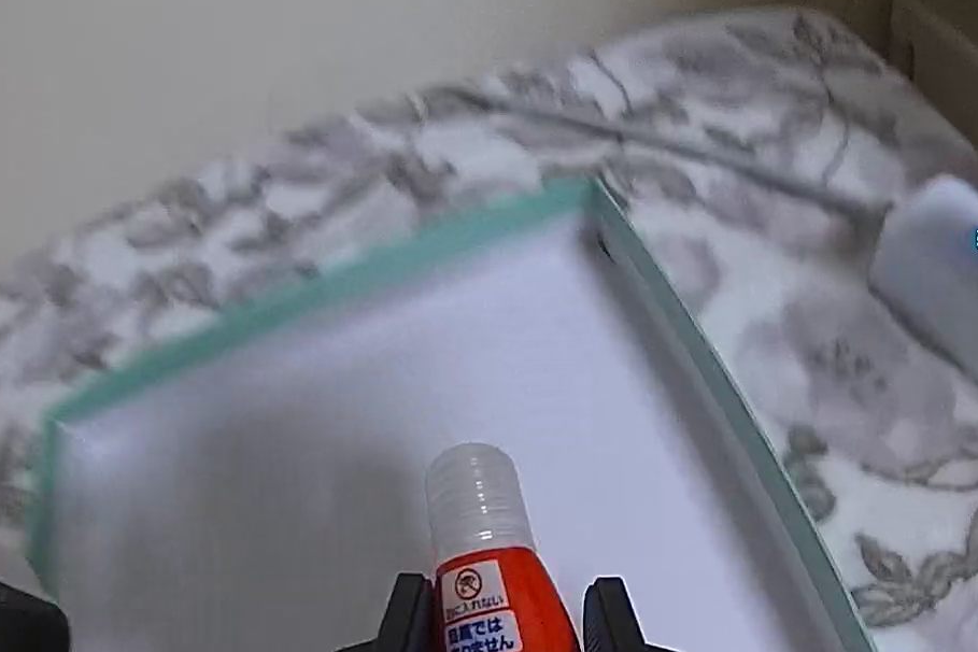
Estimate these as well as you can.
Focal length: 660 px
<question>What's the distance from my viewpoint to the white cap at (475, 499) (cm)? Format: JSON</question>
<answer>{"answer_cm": 12}</answer>
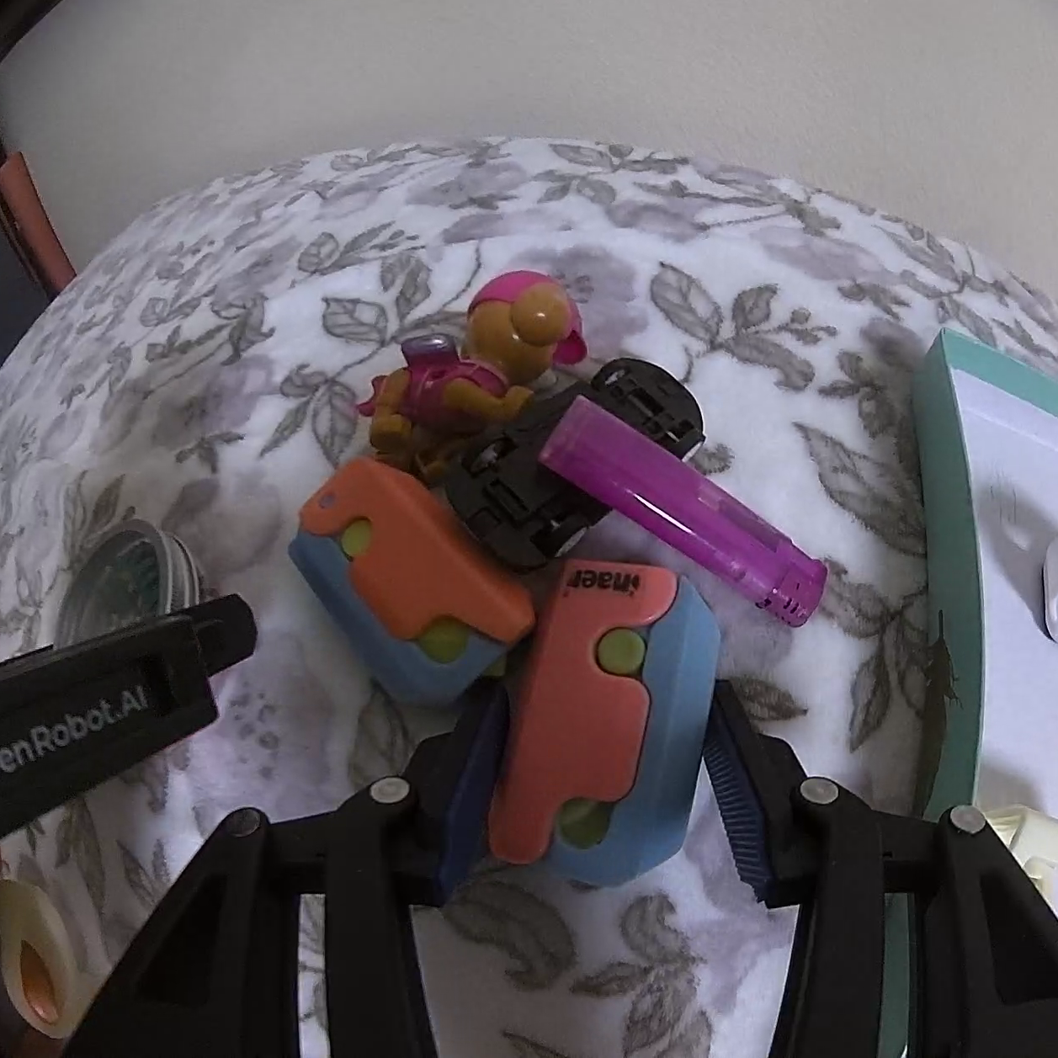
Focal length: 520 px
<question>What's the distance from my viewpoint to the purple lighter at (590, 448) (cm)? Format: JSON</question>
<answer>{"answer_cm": 11}</answer>
